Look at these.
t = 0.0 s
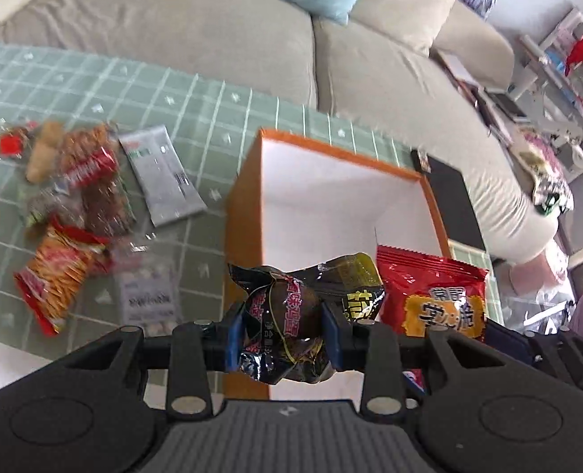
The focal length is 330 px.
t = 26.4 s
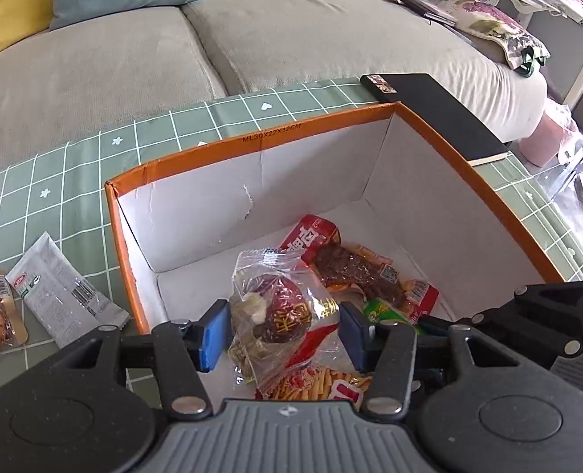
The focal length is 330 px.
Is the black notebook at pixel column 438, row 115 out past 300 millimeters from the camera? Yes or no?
yes
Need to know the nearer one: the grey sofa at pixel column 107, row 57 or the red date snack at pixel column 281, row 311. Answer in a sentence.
The red date snack is the nearer one.
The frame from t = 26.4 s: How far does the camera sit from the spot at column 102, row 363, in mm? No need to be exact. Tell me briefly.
Looks like 70 millimeters.
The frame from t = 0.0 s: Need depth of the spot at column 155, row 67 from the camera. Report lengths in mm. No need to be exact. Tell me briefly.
About 453 millimeters from the camera.
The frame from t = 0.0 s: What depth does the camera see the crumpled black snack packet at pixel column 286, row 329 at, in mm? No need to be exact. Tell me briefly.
About 134 millimeters.
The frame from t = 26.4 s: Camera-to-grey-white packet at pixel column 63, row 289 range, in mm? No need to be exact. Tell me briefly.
About 225 millimeters from the camera.
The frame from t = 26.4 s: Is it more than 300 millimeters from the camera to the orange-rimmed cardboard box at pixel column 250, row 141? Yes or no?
no
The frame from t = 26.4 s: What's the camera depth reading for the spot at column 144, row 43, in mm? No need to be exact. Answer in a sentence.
The depth is 484 millimeters.
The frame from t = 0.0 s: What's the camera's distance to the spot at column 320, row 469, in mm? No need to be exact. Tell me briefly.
Depth: 45 millimeters.
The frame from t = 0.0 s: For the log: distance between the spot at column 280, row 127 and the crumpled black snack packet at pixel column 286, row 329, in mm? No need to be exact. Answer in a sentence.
My estimate is 413 millimeters.
